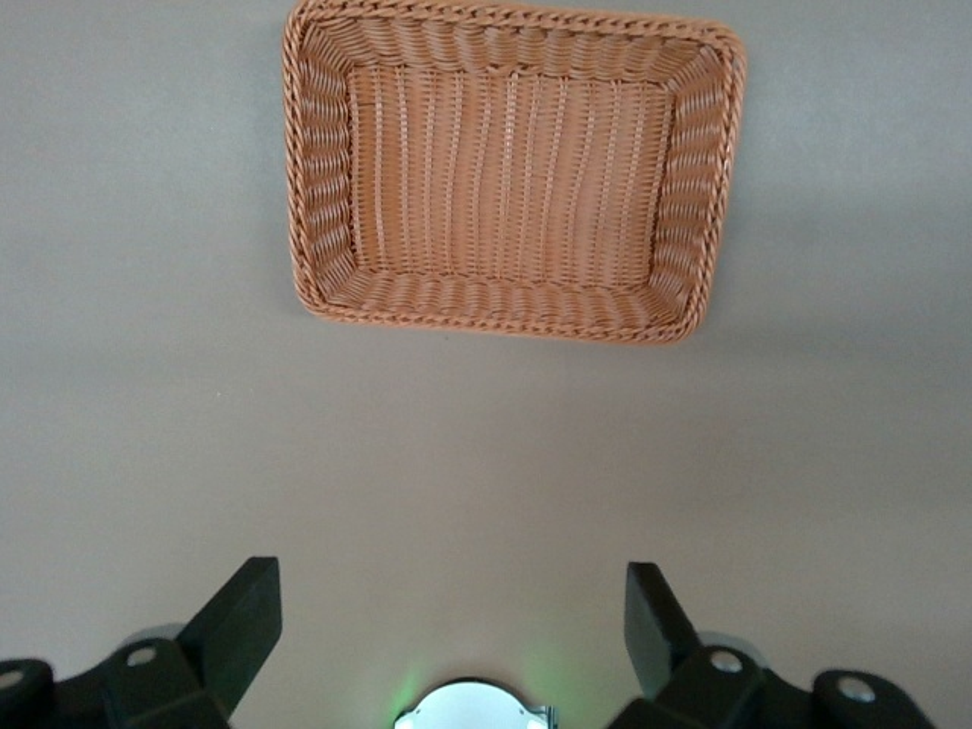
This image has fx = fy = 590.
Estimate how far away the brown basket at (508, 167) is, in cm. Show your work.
Physical size ≈ 34.3 cm
Edges: (288, 152), (728, 186)
Size in the image = √((728 - 288)² + (186 - 152)²) = 441 px
Depth = focal length × physical size / size in the image = 590 × 34.3 / 441 = 45.9 cm
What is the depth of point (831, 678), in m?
0.101
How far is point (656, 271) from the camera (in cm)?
52.9
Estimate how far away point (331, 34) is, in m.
0.445
